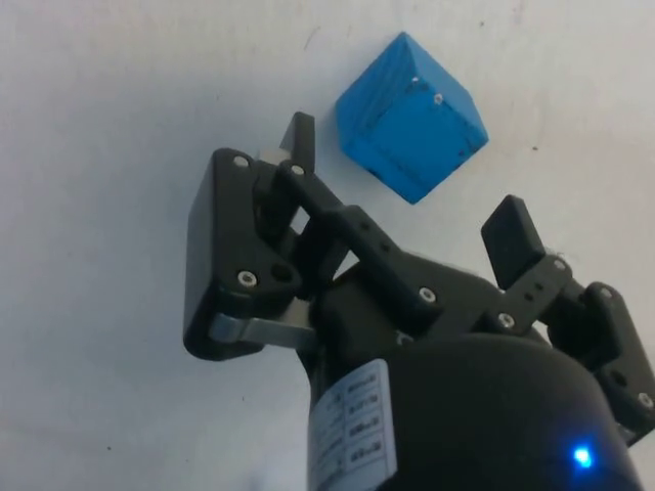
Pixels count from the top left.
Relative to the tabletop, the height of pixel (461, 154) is 5.2 centimetres.
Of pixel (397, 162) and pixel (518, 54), pixel (397, 162) is higher.
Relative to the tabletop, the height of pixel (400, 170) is 5.1 centimetres.
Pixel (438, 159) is 5.2 centimetres above the tabletop.
